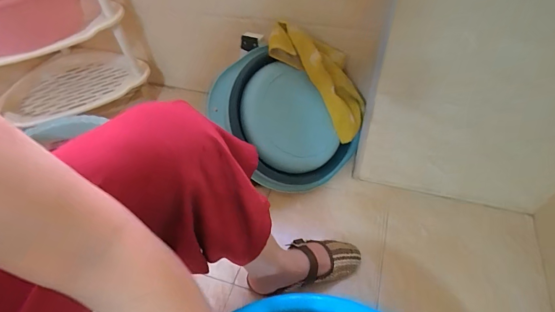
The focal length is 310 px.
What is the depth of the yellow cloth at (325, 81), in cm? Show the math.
Endpoints: (277, 21), (361, 124)
Physical size: about 33.9 cm
Apparent size = sqrt((361 - 277)^2 + (124 - 21)^2) = 133 px
Depth = focal length * physical size / apparent size = 310 * 33.9 / 133 = 79.0 cm
